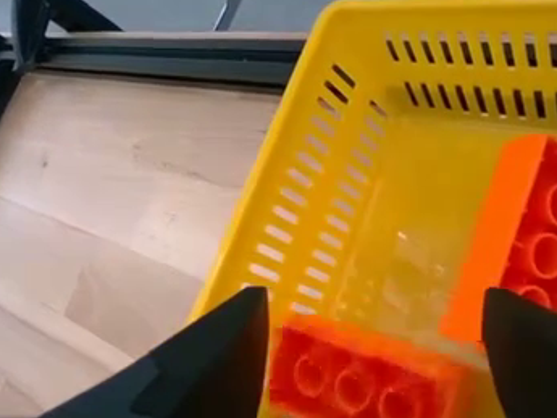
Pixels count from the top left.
- Should the camera swing right or left to bring the yellow tray seen at 436,75 toward the centre of the view?
= right
- Suppose the image is mirrored so that its left and right trade places. Is the orange-red block seen at 368,388 then on the left or right side?
= left
